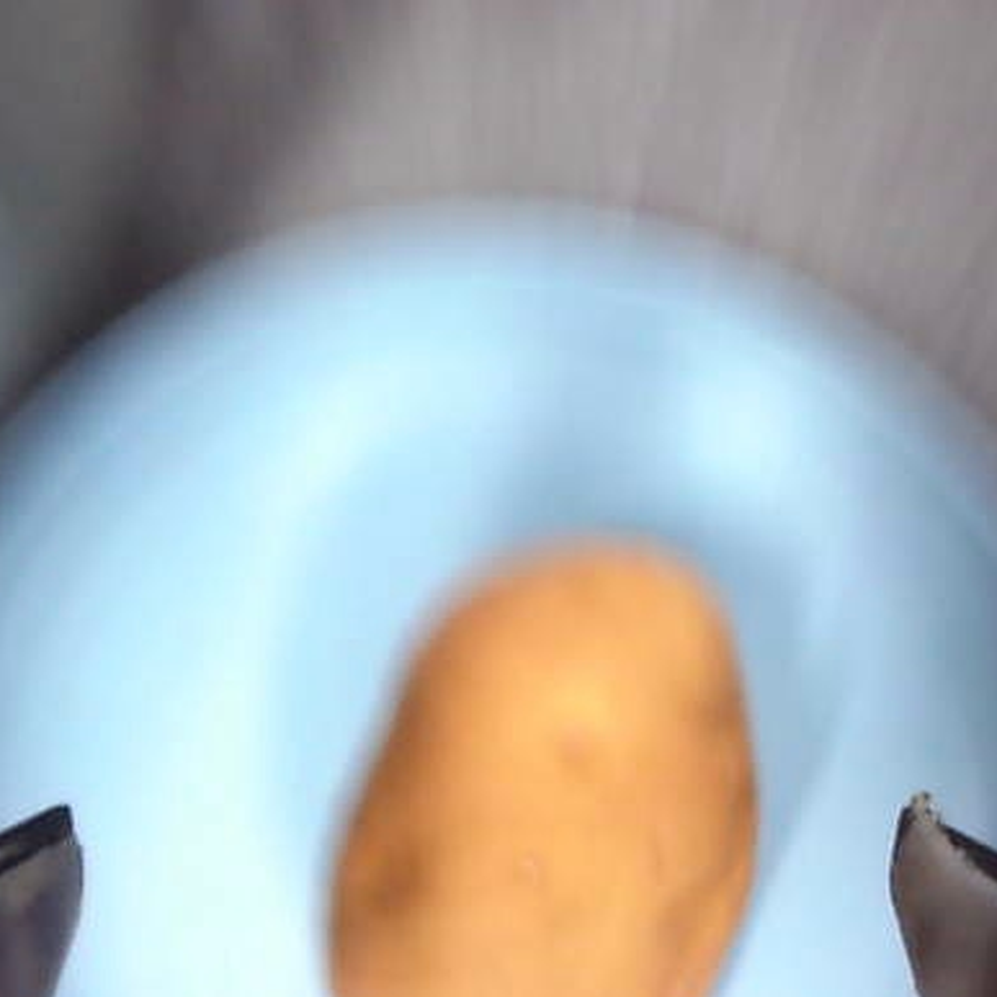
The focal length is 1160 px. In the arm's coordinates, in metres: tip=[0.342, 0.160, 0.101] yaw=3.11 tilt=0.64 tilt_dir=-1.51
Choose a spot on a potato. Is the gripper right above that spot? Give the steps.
Potato: pixel (547, 851)
Where the gripper would land: (502, 853)
Offset right in the picture ≈ 0.006 m
Offset up in the picture ≈ 0.000 m
Picture right, in the arm's axes = (cos(yaw), sin(yaw)) = (cos(3.11), sin(3.11)) = (-1.000, 0.032)
Picture up, in the arm's axes = (-sin(yaw), cos(yaw)) = (-0.032, -1.000)
Move = offset right × picture right + offset up × picture up = 0.006 × (-1.000, 0.032) + 0.000 × (-0.032, -1.000) = (-0.006, 0.000) m
Target = tip + move = (0.342, 0.160) + (-0.006, 0.000) = (0.336, 0.160) m
Length of the move = √((-0.006)² + 0.000²) = 0.006 m
Lined up (within 0.02 m)? 0.006 < 0.02, so yes
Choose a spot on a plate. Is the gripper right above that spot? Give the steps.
Plate: pixel (161, 645)
Where the gripper would land: (502, 853)
Offset right in the picture ≈ -0.067 m
Offset up in the picture ≈ 0.042 m
Picture right, in the arm's axes = (cos(yaw), sin(yaw)) = (cos(3.11), sin(3.11)) = (-1.000, 0.032)
Picture up, in the arm's axes = (-sin(yaw), cos(yaw)) = (-0.032, -1.000)
Move = offset right × picture right + offset up × picture up = -0.067 × (-1.000, 0.032) + 0.042 × (-0.032, -1.000) = (0.066, -0.044) m
Target = tip + move = (0.342, 0.160) + (0.066, -0.044) = (0.408, 0.116) m
Length of the move = √(0.066² + (-0.044)²) = 0.079 m
Lined up (within 0.02 m)? 0.079 ≥ 0.02, so no
